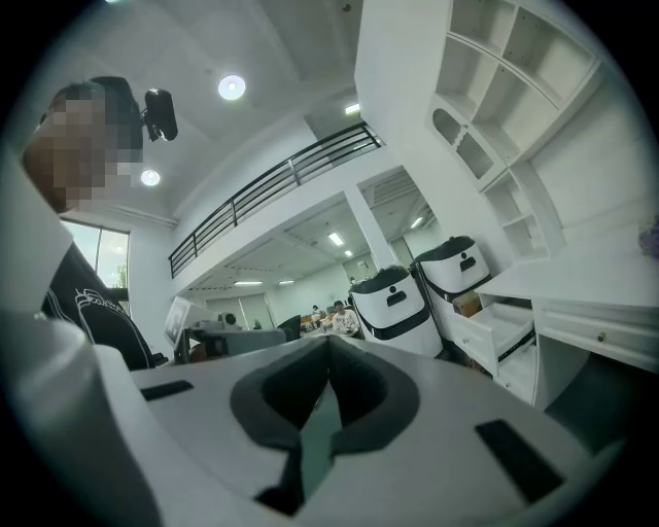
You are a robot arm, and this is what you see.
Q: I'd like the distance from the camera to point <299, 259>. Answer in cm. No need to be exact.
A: About 505 cm.
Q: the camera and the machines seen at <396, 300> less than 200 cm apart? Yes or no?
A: yes
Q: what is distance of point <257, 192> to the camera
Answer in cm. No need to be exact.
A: Roughly 281 cm.
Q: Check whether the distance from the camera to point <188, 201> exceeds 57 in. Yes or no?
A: yes
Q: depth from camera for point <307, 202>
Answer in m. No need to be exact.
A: 2.30 m, roughly.
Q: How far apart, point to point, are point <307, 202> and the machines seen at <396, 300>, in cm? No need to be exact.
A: 189 cm or so.
